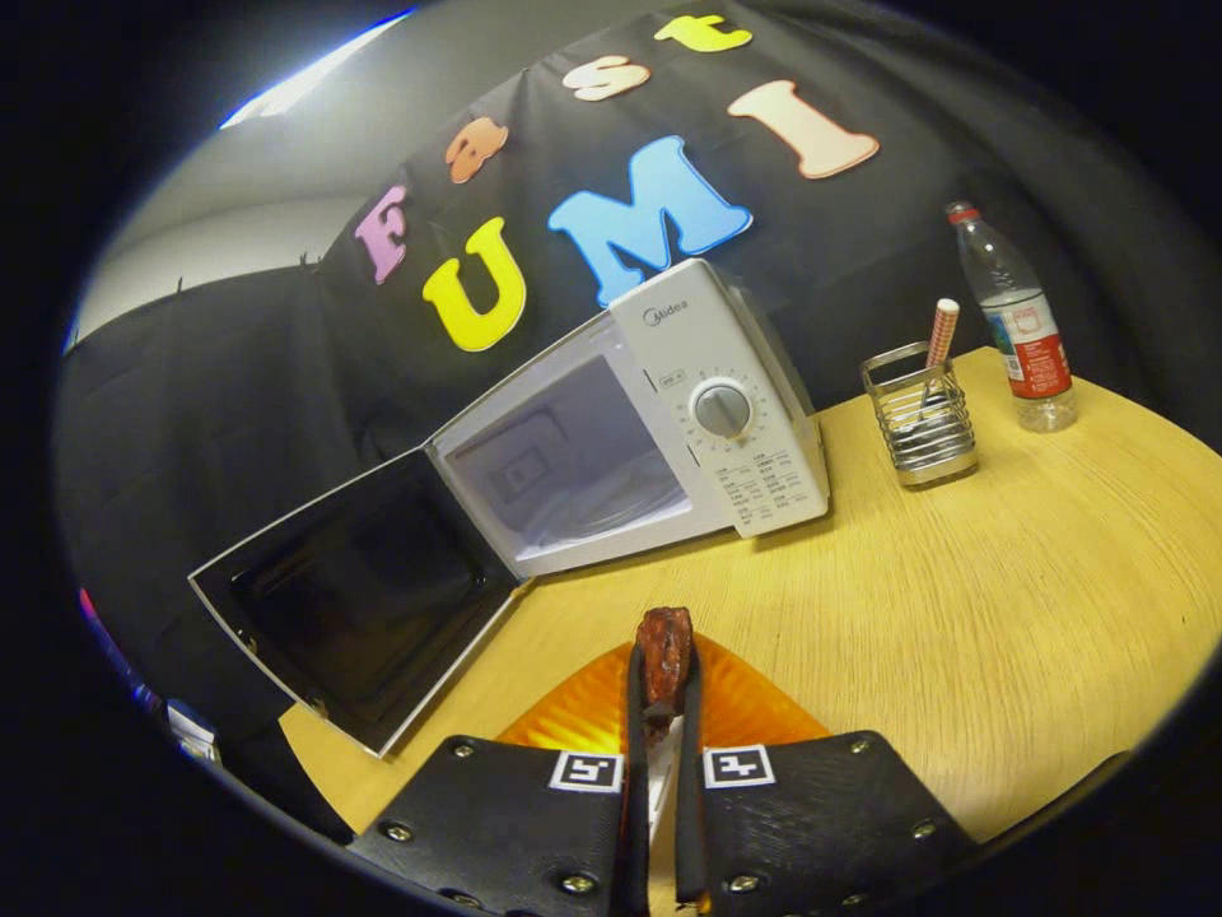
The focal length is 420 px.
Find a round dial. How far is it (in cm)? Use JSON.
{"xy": [721, 405], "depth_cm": 27.8}
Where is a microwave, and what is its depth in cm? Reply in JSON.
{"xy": [665, 377], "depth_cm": 28.3}
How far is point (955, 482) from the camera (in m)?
0.256
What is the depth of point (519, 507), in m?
0.521
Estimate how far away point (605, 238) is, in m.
0.659
